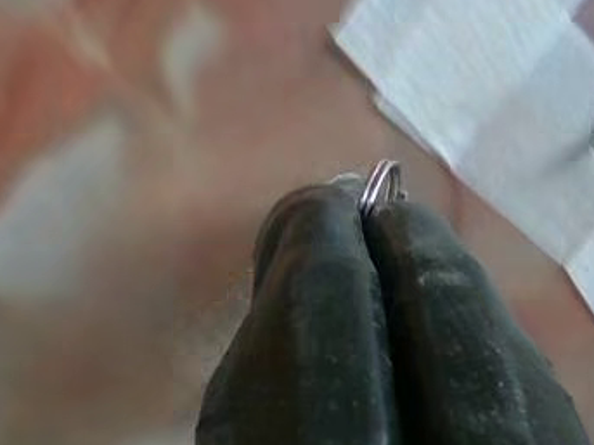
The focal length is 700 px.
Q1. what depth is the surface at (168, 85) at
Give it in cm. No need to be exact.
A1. roughly 11 cm

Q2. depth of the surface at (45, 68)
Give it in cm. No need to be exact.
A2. roughly 11 cm

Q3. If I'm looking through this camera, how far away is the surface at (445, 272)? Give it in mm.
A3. roughly 70 mm

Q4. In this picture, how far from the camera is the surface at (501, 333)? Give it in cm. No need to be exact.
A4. roughly 6 cm

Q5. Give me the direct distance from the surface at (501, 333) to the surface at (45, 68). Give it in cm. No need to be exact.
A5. roughly 8 cm

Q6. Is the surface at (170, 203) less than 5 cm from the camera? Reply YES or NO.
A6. NO

